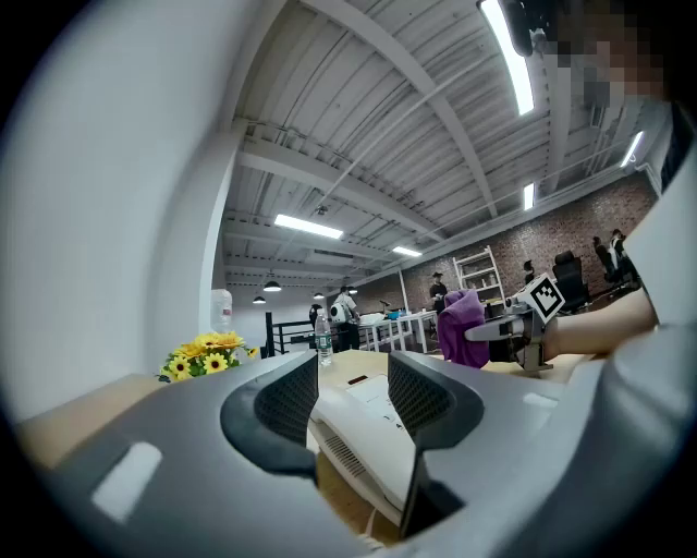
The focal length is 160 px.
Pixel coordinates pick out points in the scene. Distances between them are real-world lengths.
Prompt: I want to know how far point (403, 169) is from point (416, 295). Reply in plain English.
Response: Roughly 3.86 m.

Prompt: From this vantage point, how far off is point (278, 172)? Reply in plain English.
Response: Depth: 1.73 m.

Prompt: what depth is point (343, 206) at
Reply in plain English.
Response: Its depth is about 3.16 m.

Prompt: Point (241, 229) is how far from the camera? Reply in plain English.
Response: Looks like 3.03 m.

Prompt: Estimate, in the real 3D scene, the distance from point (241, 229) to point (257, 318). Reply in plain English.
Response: approx 3.29 m

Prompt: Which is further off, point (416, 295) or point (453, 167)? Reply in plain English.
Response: That's point (416, 295).

